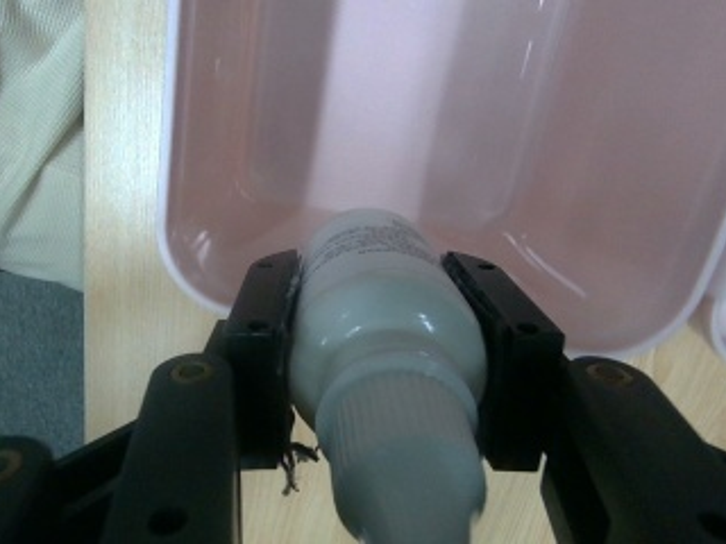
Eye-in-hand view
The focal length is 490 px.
How far would I have to move to get from the surface at (631,395) to the surface at (166,425) in a straight line, in centimeters? 6.3 centimetres
From this vantage point, how far off is the surface at (182,60), in centimeters? 11.8 centimetres
Give a pixel on a small white bottle, and its distance along the optical axis in centimeters. If it isn't there, say "N/A". (386,311), 7.7 centimetres
